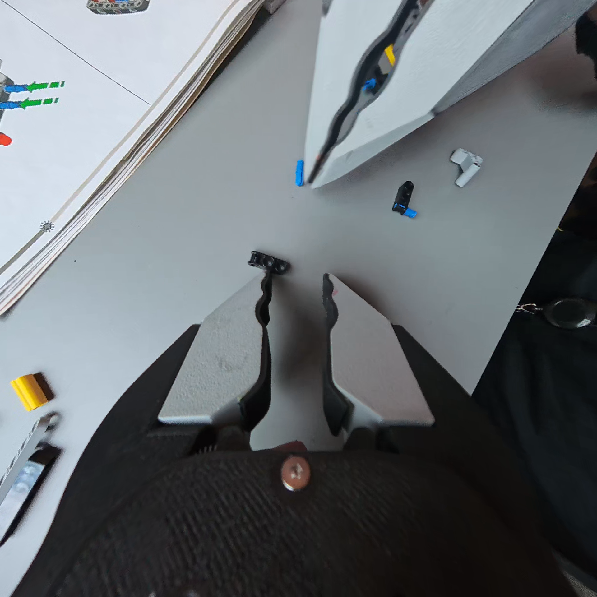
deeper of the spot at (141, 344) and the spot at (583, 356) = spot at (583, 356)
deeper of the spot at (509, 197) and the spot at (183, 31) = spot at (509, 197)
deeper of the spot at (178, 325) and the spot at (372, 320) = spot at (178, 325)
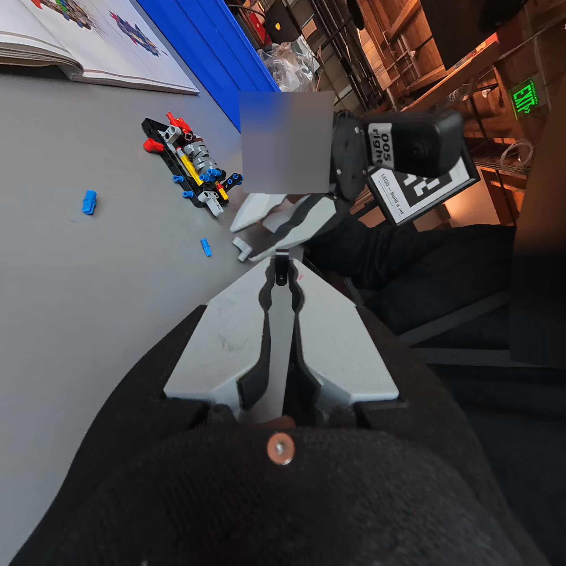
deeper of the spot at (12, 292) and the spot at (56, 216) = spot at (56, 216)
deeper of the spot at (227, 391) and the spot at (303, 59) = spot at (303, 59)
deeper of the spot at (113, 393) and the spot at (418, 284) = spot at (418, 284)
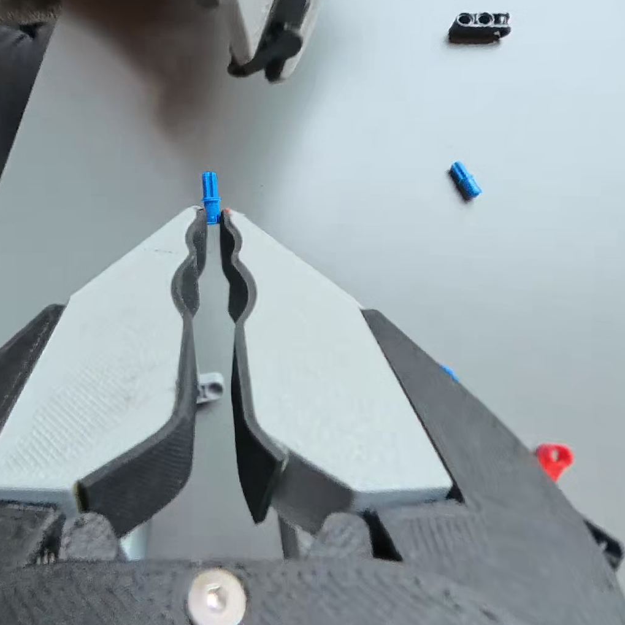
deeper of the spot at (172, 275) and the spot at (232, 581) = spot at (172, 275)
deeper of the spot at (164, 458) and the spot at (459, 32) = spot at (459, 32)
